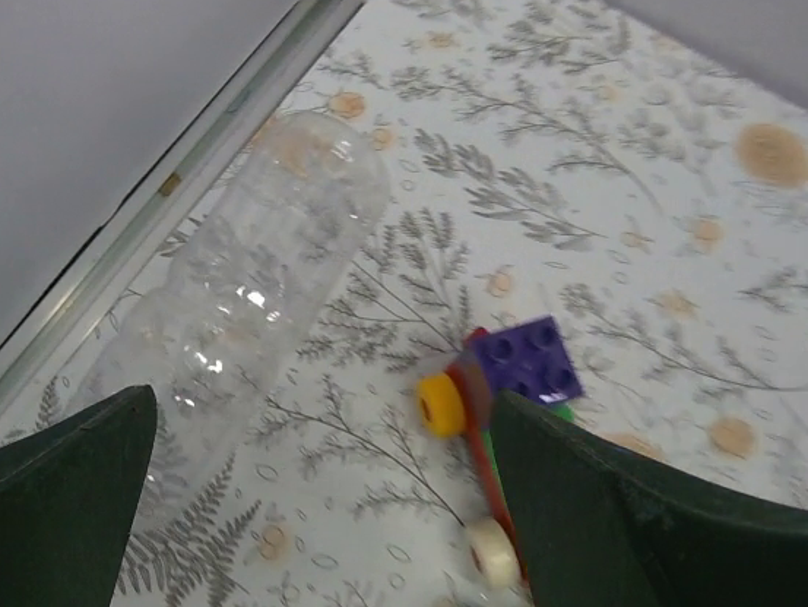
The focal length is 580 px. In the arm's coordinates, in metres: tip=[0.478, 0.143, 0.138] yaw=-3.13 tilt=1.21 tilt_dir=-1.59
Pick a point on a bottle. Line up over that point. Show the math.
Bottle: pixel (209, 337)
Where the gripper would land: (309, 457)
Offset right in the picture ≈ -0.047 m
Offset up in the picture ≈ 0.055 m
Picture right, in the arm's axes = (cos(yaw), sin(yaw)) = (cos(-3.13), sin(-3.13)) = (-1.000, -0.012)
Picture up, in the arm's axes = (-sin(yaw), cos(yaw)) = (0.012, -1.000)
Move = offset right · picture right + offset up · picture up = -0.047 · (-1.000, -0.012) + 0.055 · (0.012, -1.000) = (0.048, -0.054) m
Goal = tip + move = (0.478, 0.143) + (0.048, -0.054) = (0.526, 0.089) m
Distance to move = √(0.048² + (-0.054)²) = 0.072 m
Lined up already (within 0.02 m)? 0.072 ≥ 0.02, so no
